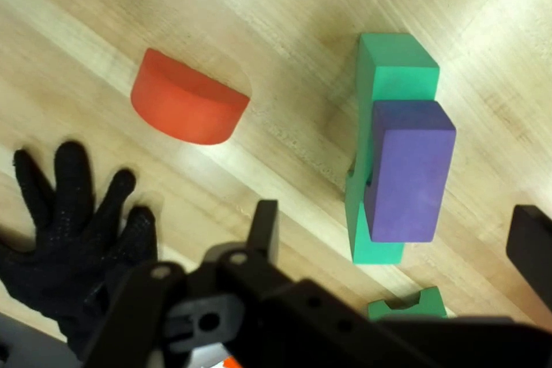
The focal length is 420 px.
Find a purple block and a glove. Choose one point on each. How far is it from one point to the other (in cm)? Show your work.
Purple block: at (413, 131), depth ≈ 21.3 cm
Glove: at (62, 278), depth ≈ 37.9 cm
Offset across the image ≈ 30.1 cm
Depth offset = 37.9 - 21.3 = 16.6 cm
Total distance = √(offset across the image² + depth offset²) = √(30.1² + 16.6²) = 34.4 cm
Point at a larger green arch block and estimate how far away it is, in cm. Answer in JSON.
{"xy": [395, 65], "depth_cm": 23.7}
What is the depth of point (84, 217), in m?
0.359
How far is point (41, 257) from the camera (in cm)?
37.0
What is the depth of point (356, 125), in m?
0.339
